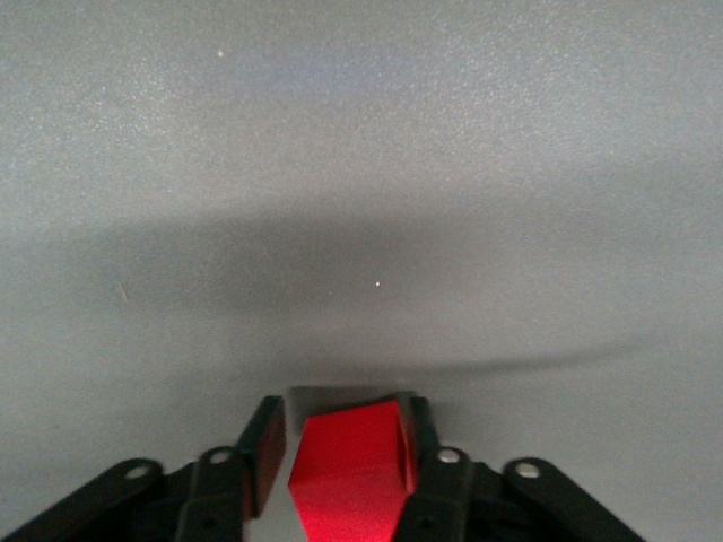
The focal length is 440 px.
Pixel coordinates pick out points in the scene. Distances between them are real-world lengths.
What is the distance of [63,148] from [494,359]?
6.17 inches

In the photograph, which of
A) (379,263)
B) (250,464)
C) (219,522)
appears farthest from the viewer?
(379,263)

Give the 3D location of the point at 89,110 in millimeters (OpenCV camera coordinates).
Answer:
(-85, -51, 134)

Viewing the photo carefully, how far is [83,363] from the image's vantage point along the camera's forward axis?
156 mm

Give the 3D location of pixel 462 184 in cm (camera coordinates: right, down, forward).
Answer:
(3.0, -2.7, 13.6)

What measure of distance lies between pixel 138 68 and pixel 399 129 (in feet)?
0.266

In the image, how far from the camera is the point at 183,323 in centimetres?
15.1

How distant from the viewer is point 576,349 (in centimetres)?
14.8

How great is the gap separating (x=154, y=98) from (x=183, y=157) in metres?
0.019

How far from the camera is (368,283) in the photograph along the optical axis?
14.5cm

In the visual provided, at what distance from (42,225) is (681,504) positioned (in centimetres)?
24.7

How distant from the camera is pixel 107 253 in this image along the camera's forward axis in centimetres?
14.6

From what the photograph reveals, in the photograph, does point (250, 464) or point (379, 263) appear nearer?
point (250, 464)

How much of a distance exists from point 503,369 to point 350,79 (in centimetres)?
10.7

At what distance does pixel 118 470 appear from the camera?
107 millimetres

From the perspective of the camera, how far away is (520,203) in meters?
0.136

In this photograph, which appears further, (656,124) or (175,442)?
(175,442)

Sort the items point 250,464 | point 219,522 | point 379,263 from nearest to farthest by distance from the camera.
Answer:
point 219,522 < point 250,464 < point 379,263

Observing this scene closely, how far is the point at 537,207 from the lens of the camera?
13.6cm

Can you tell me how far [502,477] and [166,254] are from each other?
0.122 metres

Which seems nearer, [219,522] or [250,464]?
[219,522]

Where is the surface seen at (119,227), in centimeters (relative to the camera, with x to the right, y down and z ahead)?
(-8.1, -1.5, 14.3)

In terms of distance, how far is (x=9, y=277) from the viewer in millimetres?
149
